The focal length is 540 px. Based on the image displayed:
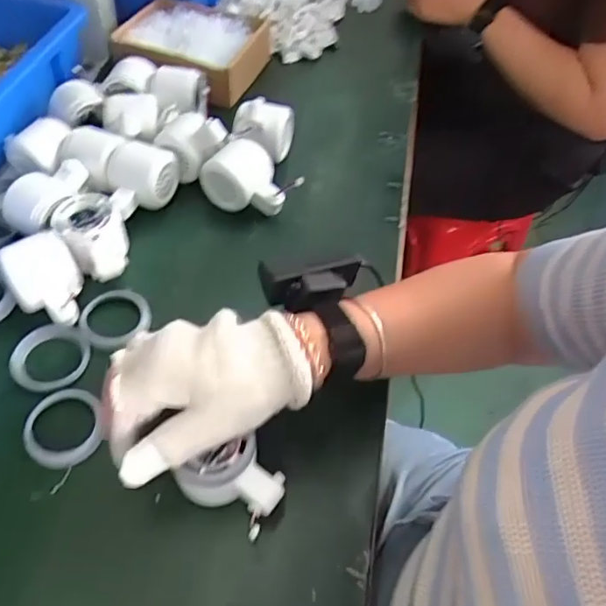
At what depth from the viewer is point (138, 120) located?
0.59m

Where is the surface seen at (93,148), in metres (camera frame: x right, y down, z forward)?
(-0.215, -0.158, 0.545)

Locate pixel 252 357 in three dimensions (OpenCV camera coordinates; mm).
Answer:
(-31, 34, 327)

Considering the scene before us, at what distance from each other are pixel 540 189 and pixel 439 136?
0.843 feet

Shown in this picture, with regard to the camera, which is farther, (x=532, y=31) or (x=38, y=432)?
(x=532, y=31)

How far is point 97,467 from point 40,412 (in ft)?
0.21

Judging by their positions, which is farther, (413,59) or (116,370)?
(413,59)

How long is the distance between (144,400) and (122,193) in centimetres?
26.7

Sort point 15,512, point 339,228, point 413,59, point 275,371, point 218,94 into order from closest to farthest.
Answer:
1. point 275,371
2. point 15,512
3. point 339,228
4. point 218,94
5. point 413,59

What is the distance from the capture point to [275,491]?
356 millimetres

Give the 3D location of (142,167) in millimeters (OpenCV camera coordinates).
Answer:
(-162, -136, 536)

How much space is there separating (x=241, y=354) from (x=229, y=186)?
257 millimetres

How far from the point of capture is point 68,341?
17.77 inches

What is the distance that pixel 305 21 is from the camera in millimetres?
816

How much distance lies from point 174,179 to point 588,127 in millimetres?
611

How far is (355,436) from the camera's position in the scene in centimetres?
62.6

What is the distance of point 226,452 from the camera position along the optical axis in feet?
1.15

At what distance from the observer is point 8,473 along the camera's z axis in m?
0.38

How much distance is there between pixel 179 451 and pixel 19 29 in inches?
26.72

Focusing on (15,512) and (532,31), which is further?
(532,31)

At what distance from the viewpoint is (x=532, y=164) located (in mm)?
955

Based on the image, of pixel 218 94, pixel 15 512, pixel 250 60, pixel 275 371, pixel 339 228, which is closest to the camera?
pixel 275 371

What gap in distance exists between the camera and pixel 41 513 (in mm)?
363
